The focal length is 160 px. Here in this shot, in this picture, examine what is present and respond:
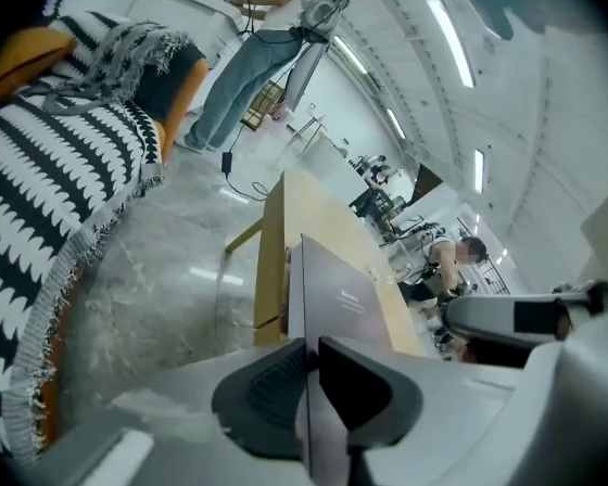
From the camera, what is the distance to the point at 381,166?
9.382 ft

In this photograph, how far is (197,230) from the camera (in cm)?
59.7

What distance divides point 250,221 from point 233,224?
10.6cm

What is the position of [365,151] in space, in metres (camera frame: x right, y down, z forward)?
(1.886, -2.901, 4.625)

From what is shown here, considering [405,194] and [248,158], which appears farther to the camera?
[405,194]

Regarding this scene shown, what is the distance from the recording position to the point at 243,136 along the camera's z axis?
1572 mm

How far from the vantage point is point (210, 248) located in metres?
0.593

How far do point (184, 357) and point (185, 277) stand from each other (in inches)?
9.74

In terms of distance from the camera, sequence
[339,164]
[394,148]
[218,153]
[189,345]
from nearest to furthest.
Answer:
[189,345] → [218,153] → [339,164] → [394,148]

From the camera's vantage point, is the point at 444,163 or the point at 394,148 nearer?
the point at 444,163

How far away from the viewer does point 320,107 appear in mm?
3804

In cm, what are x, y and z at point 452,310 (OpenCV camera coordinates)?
(9.6, 4.3, 7.8)

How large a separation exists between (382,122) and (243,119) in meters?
4.298

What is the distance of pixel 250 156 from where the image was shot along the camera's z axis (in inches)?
53.36

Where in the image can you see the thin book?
(329, 288)

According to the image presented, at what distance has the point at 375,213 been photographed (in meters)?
4.546

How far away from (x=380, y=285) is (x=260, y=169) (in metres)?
1.344

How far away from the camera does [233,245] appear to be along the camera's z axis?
62.7 centimetres
